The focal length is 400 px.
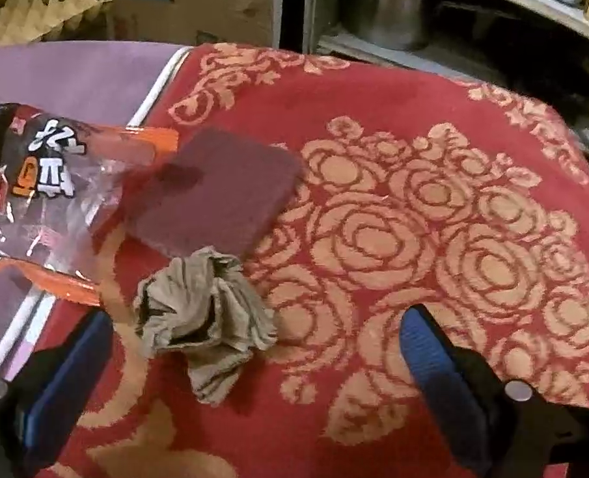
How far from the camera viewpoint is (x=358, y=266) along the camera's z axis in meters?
0.186

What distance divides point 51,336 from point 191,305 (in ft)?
0.246

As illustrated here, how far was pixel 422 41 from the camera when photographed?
681 millimetres

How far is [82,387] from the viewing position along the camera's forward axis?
86 mm

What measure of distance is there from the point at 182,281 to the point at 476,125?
0.244m

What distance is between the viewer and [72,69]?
27.0 centimetres

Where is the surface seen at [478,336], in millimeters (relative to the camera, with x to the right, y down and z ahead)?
(84, 45, 165)

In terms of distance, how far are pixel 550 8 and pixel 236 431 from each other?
2.078ft

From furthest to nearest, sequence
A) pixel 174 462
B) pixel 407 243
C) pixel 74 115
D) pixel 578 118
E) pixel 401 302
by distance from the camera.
pixel 578 118 → pixel 74 115 → pixel 407 243 → pixel 401 302 → pixel 174 462

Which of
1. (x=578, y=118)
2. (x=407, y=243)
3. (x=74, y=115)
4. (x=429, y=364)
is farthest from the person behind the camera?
(x=578, y=118)

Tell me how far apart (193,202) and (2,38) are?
22.10 inches

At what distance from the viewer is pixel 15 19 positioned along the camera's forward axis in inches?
19.38

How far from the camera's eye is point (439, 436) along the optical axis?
0.136m

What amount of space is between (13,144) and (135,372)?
0.355 feet

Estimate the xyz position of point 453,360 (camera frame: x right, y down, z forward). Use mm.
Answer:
(39, 30, 89)

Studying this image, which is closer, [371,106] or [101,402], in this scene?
[101,402]

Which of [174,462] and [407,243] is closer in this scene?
[174,462]

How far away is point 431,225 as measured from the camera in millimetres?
205

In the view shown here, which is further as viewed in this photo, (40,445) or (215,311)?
(215,311)

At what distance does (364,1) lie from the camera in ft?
2.110

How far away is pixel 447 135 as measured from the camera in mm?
260

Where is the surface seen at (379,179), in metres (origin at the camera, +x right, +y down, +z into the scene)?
(0.049, -0.034, 0.226)

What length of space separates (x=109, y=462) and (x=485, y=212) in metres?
0.222
